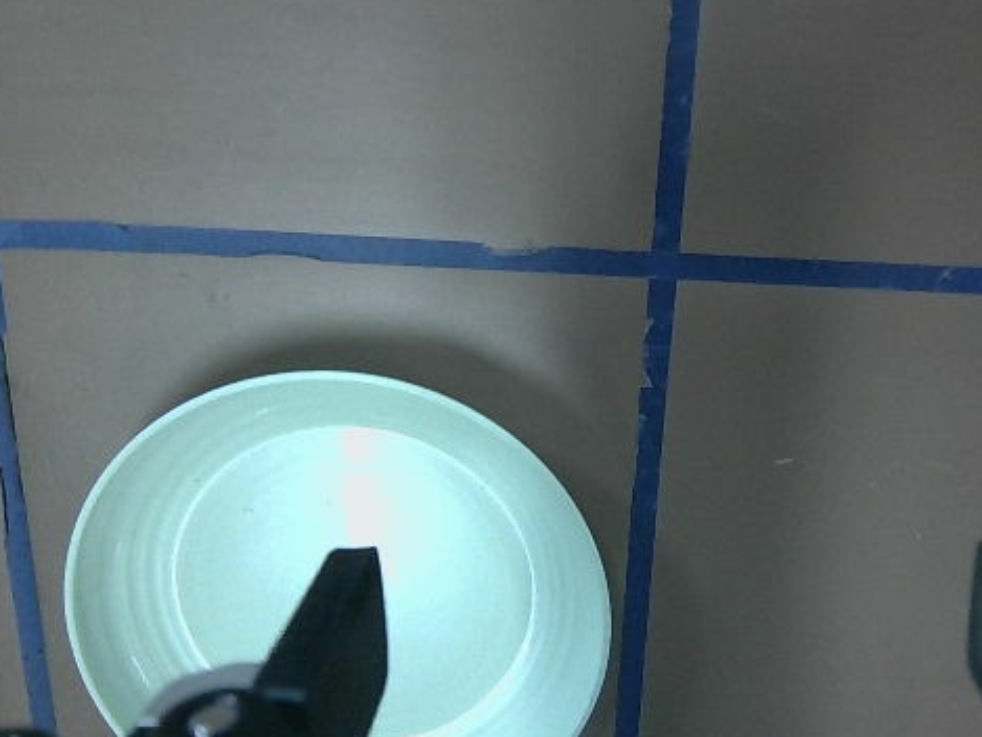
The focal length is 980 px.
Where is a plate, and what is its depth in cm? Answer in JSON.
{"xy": [208, 524], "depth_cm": 36.2}
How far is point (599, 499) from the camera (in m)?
0.37
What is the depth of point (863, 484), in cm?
36.9
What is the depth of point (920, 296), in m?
0.35
